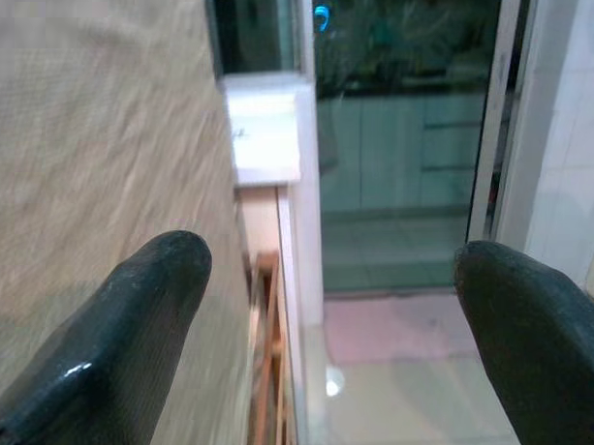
The photo places point [520, 179] at a depth of 1.227 m.
The actual distance between point [309, 211] and the cloth at [90, 140] is close to 1.052 m.
Point [183, 173] has a depth from the camera of 0.243 m.
As far as I can tell, the cloth at [90, 140] is 0.145 m from the camera.
